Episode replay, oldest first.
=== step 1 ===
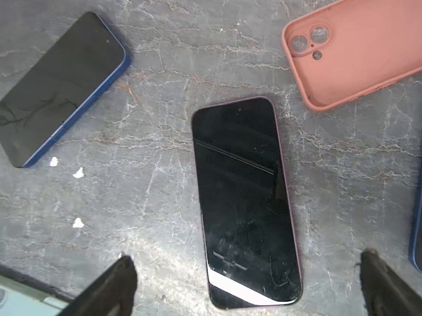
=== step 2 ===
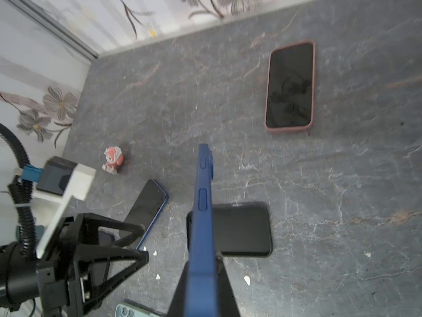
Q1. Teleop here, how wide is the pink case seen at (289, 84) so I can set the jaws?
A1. My estimate is 74 millimetres.

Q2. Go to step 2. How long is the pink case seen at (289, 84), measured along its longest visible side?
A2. Around 150 millimetres long.

